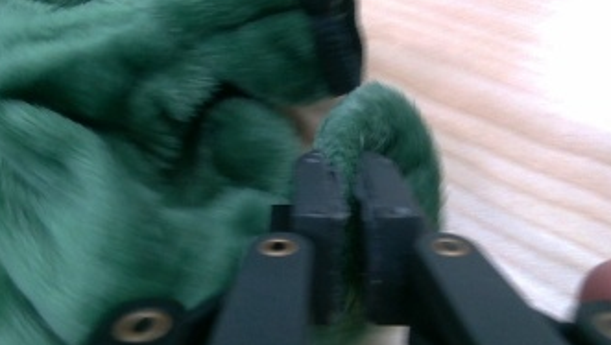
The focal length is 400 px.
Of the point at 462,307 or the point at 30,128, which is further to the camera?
the point at 30,128

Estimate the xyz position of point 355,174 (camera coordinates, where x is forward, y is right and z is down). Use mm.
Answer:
(96, 12, 0)

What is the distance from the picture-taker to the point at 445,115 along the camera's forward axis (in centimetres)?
15.1

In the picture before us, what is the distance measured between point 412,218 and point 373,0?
5.74 inches

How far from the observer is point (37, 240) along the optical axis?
8.9 centimetres

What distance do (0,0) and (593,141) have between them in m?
0.207

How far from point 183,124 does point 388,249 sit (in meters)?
0.079

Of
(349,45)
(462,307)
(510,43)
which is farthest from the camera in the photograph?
(510,43)

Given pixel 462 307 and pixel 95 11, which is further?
pixel 95 11

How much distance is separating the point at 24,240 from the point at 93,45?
52mm

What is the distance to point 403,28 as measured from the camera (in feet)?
0.580

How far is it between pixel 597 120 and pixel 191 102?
0.455 feet

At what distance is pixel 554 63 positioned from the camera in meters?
0.154

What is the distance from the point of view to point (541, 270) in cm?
11.9

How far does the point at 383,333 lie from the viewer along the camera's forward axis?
99mm

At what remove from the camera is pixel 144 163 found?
0.387 ft

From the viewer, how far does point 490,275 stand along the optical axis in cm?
6.2

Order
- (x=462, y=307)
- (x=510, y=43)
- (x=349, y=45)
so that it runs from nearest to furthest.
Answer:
(x=462, y=307) < (x=349, y=45) < (x=510, y=43)

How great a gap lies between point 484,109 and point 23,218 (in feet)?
0.484

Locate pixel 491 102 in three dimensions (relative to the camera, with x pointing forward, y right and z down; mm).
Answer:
(150, 70, -27)

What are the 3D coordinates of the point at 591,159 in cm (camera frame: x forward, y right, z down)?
(13.3, 9.6, -0.4)

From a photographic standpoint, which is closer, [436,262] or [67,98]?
[436,262]

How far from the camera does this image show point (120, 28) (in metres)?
0.109
